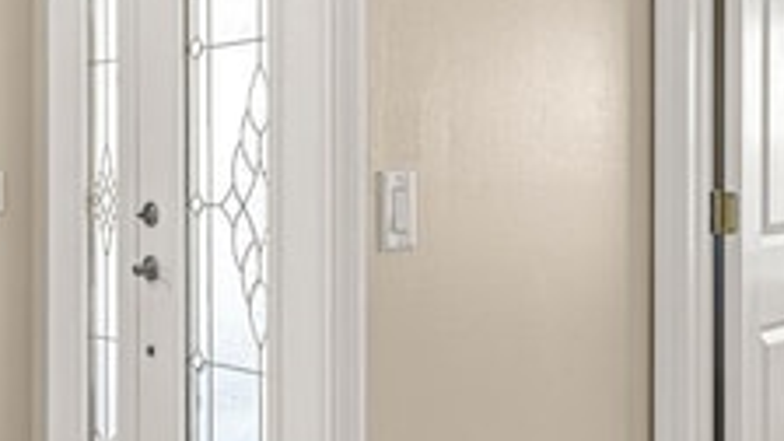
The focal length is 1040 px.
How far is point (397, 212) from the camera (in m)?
1.660
